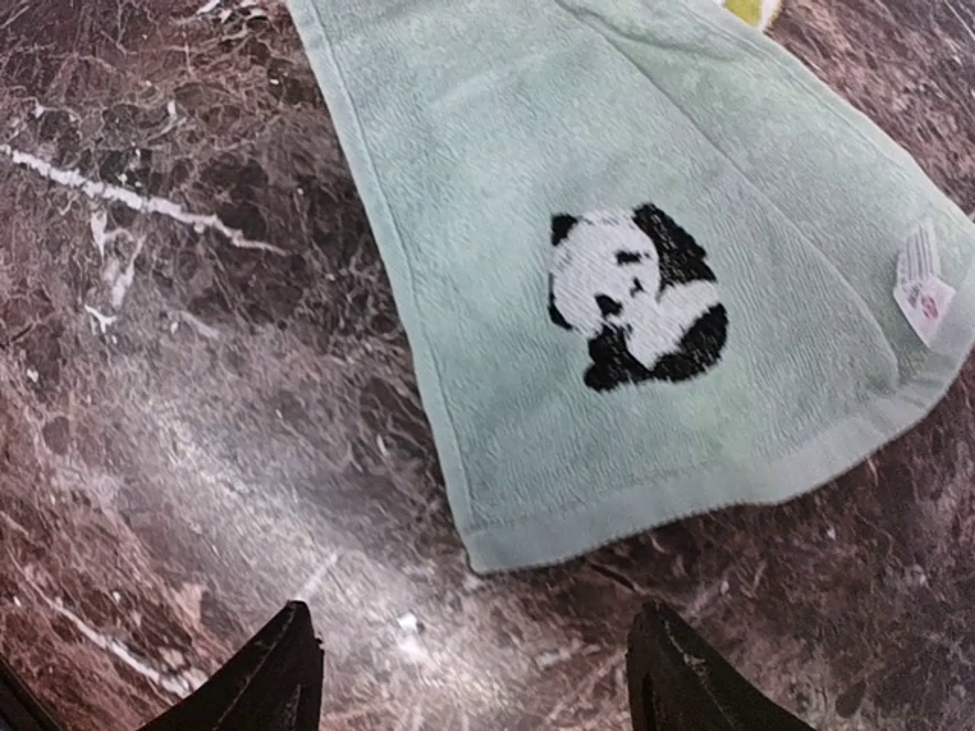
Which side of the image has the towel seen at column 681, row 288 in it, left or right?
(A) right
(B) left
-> (A)
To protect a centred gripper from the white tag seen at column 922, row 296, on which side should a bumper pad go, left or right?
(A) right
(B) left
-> (A)
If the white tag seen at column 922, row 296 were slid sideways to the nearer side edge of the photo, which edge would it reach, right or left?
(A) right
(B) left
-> (A)
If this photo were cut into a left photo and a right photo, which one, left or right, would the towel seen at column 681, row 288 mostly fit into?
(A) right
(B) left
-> (A)
